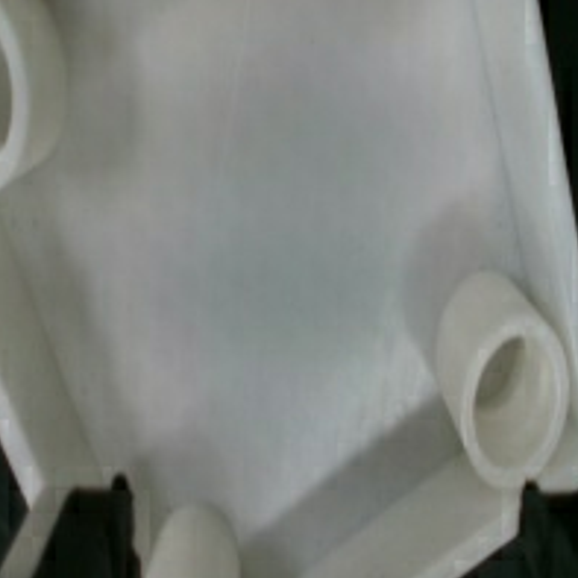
Question: If I'm looking through this camera, how far away is the tray floor at <286, 244>?
Answer: 15.5 cm

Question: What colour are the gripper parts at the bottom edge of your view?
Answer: They are black.

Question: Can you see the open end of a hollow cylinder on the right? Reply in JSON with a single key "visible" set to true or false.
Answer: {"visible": true}

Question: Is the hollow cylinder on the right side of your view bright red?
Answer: No, it's off-white.

Question: Say the depth of the surface at <145, 318>.
Answer: 15.8 cm

